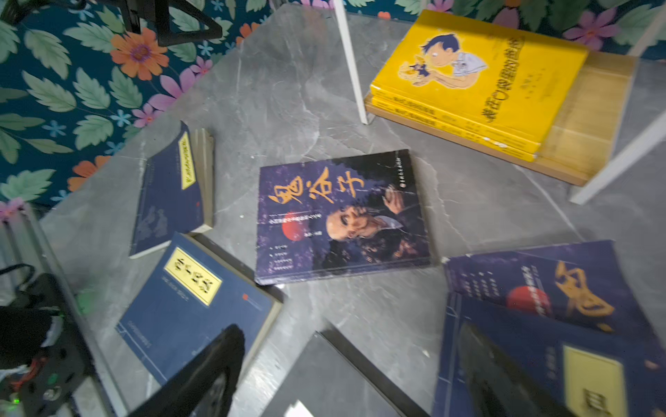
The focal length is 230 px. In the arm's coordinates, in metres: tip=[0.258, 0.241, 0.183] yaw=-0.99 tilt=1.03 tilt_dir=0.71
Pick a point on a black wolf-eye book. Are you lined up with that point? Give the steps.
Black wolf-eye book: pixel (324, 379)
Spot straight below the gripper: (381, 346)
Gap right in the picture: about -0.054 m
Gap up in the picture: about -0.024 m
Picture right, in the arm's axes = (cos(yaw), sin(yaw)) = (cos(-0.99), sin(-0.99)) = (0.549, -0.836)
Picture up, in the arm's axes = (-sin(yaw), cos(yaw)) = (0.836, 0.549)
Move = gap right * picture right + gap up * picture up = -0.054 * (0.549, -0.836) + (-0.024) * (0.836, 0.549) = (-0.050, 0.032) m
New position = tip + move = (0.258, 0.241) + (-0.050, 0.032) = (0.208, 0.273) m
Distance to move = sqrt((-0.050)^2 + 0.032^2) = 0.059 m
Lined up (within 0.02 m)? 0.059 >= 0.02, so no
